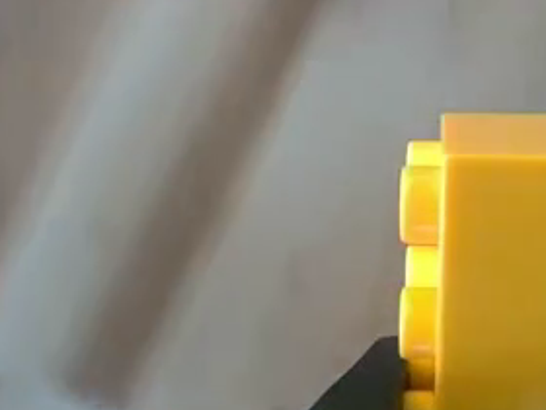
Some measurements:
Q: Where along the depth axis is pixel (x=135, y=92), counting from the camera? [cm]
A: About 17.9 cm
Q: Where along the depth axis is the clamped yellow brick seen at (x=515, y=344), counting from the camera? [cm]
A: About 7.1 cm
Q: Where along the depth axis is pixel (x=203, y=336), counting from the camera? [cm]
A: About 16.9 cm
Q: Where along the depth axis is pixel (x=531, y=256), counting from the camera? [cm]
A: About 6.9 cm
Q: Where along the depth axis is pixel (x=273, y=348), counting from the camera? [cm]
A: About 16.8 cm
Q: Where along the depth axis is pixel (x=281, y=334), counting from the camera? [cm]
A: About 16.8 cm
